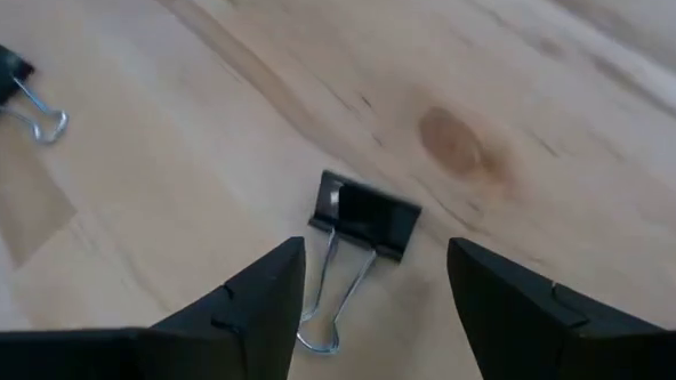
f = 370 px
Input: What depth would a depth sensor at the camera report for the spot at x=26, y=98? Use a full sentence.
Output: The distance between the lens and the spot at x=26, y=98 is 16.6 cm.
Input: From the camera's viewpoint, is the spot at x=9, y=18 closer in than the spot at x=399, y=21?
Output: No
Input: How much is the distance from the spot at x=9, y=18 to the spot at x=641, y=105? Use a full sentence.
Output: Going straight from the spot at x=9, y=18 to the spot at x=641, y=105 covers 26.9 cm.
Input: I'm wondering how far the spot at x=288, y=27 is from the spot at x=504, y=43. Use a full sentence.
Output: The spot at x=288, y=27 lies at a distance from the spot at x=504, y=43 of about 8.2 cm.
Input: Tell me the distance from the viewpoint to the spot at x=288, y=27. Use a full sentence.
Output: The camera's distance to the spot at x=288, y=27 comes out to 14.7 cm.
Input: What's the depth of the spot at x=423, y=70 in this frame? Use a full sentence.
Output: In this image, the depth of the spot at x=423, y=70 is roughly 13.1 cm.
